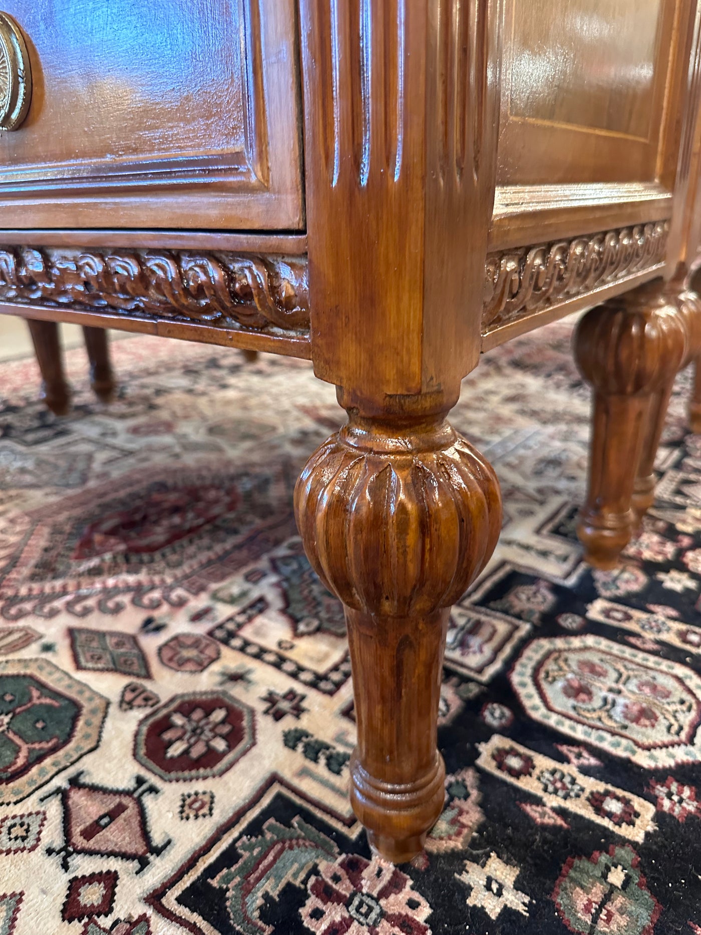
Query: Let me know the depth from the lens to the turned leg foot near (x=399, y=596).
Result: The depth is 0.44 metres.
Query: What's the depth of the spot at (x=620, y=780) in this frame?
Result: Roughly 0.61 metres.
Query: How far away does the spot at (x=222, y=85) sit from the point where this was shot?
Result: Roughly 0.41 metres from the viewpoint.
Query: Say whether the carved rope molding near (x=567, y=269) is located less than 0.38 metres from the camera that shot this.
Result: no
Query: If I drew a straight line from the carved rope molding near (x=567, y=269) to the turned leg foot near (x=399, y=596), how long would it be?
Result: Roughly 0.24 metres.
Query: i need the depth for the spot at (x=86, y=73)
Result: 0.46 metres, roughly.
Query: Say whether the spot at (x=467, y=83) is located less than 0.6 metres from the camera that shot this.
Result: yes
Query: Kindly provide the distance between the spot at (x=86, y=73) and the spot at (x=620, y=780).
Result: Approximately 0.59 metres.
